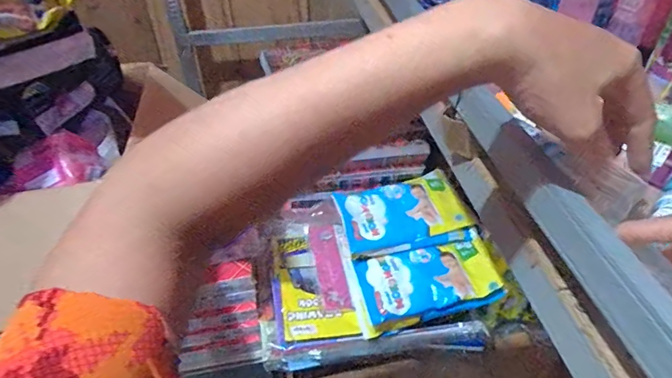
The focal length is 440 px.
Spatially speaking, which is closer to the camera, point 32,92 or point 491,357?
point 32,92

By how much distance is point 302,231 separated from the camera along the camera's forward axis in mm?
794

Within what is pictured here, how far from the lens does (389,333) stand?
67.1cm

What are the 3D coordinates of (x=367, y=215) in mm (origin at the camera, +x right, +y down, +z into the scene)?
(53, 45, 733)

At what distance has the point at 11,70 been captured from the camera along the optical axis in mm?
423

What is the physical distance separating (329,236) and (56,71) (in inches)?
18.72

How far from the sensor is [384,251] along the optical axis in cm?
71.8

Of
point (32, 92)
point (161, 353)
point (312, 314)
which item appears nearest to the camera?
point (161, 353)

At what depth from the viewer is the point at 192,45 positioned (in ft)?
3.284

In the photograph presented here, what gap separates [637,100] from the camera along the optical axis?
25.2 centimetres

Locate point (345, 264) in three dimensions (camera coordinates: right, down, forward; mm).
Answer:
(16, 128, 746)

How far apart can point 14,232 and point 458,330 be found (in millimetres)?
598

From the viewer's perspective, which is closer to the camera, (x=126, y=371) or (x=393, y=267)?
(x=126, y=371)

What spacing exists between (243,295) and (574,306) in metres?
0.489

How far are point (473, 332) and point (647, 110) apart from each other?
50.8cm

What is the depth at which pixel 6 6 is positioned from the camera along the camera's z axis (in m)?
0.375

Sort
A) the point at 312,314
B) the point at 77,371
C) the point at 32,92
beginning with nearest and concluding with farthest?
the point at 77,371 < the point at 32,92 < the point at 312,314

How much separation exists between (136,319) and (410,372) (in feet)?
1.952

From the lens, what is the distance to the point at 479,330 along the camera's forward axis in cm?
69.8

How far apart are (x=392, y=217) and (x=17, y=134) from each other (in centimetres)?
52.6

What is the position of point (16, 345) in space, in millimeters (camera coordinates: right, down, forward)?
(-148, 73, 202)

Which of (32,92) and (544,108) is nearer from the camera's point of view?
(544,108)

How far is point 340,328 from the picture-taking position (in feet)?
2.246
